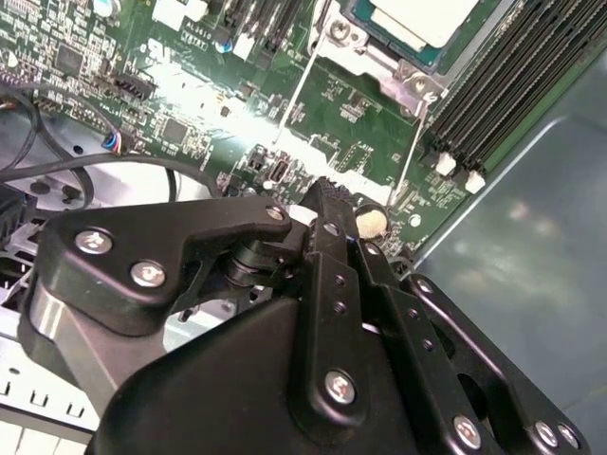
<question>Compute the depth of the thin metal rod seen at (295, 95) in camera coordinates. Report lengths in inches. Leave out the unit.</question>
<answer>7.5</answer>
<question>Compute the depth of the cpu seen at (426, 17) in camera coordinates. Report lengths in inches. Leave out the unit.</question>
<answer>6.5</answer>
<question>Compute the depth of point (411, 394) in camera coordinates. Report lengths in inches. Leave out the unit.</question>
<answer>2.9</answer>
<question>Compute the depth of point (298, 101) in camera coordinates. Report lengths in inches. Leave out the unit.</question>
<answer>7.6</answer>
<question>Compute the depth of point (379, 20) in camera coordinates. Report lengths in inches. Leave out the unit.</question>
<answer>6.6</answer>
